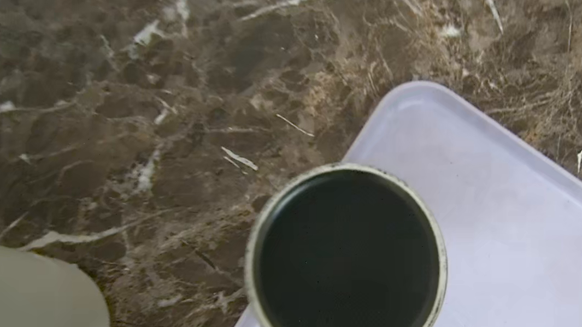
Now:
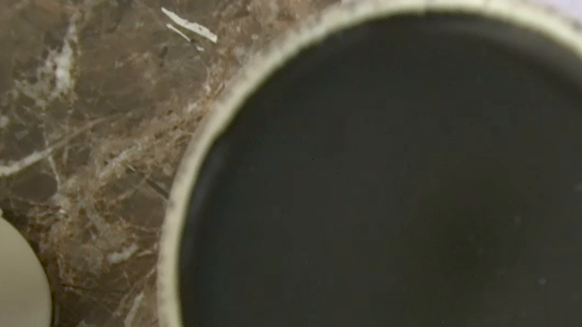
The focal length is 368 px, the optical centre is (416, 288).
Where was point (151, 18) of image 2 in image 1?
[213, 152]
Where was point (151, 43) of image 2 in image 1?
[211, 166]
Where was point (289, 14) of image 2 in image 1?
[306, 159]
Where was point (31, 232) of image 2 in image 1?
[99, 282]
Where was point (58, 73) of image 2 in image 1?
[140, 179]
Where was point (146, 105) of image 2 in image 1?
[202, 203]
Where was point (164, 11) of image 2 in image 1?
[223, 149]
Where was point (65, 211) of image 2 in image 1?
[129, 269]
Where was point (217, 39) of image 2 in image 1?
[257, 168]
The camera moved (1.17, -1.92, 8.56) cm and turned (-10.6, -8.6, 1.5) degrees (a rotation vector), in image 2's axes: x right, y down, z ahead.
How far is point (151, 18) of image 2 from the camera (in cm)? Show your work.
Same point in image 1: (213, 152)
Lens distortion: small, but non-square pixels can throw off triangulation
Depth ≈ 15.4 cm
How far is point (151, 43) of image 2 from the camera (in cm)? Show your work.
Same point in image 1: (211, 166)
Lens distortion: small, but non-square pixels can throw off triangulation
Depth ≈ 15.5 cm
